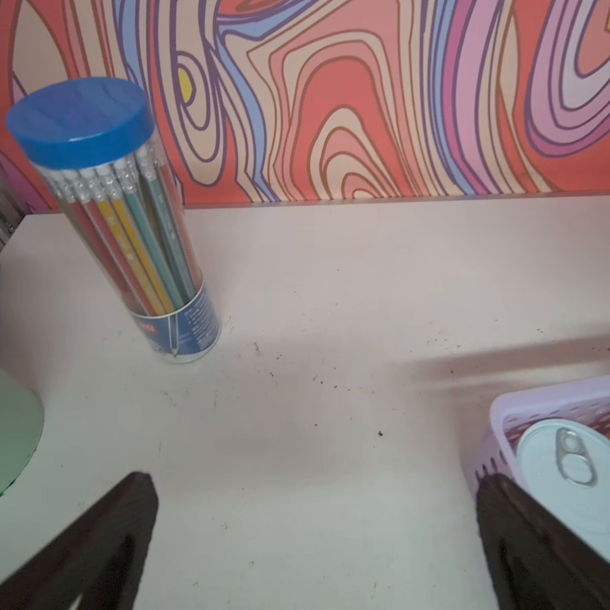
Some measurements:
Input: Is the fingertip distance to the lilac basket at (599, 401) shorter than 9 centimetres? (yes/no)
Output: no
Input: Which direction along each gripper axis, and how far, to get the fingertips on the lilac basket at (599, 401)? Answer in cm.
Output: right 18.5 centimetres, then down 6.7 centimetres, then forward 10.7 centimetres
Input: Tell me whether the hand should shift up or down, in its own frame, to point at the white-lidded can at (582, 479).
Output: down
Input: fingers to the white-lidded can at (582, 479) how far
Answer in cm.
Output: around 20.4 centimetres
